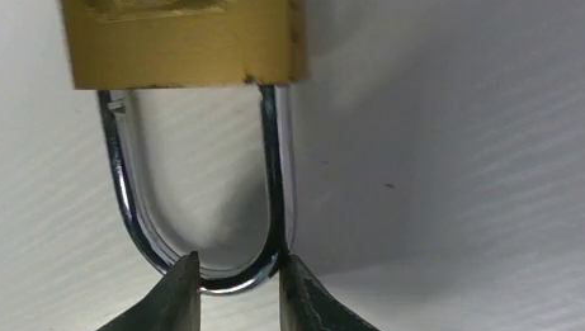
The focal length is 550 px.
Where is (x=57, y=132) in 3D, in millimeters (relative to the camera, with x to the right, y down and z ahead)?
(-74, -10, 167)

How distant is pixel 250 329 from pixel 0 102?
10.8 cm

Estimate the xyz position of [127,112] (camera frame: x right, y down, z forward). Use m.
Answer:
(-0.047, -0.015, 0.155)

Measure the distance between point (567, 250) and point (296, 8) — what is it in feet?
0.266

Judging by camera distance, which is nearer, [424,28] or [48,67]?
[424,28]

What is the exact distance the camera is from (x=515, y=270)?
132 millimetres

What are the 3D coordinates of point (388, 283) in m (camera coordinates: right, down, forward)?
(0.025, 0.031, 0.143)

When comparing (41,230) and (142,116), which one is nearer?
(142,116)

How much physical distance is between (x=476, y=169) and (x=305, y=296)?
0.051m

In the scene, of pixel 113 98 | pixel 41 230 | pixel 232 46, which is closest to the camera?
pixel 232 46

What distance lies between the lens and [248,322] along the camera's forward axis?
0.530 ft

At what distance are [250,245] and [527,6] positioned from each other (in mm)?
88

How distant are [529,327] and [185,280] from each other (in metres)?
0.083

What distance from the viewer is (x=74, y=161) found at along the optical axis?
6.60 inches

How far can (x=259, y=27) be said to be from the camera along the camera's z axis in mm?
118

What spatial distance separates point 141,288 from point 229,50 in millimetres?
90

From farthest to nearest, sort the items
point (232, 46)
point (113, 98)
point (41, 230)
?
point (41, 230) → point (113, 98) → point (232, 46)

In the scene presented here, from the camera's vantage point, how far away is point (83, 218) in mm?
173

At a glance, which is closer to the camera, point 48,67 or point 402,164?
point 402,164

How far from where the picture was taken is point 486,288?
13.5 cm

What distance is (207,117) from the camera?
148 mm

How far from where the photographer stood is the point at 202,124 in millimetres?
149

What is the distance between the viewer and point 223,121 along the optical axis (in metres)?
0.147
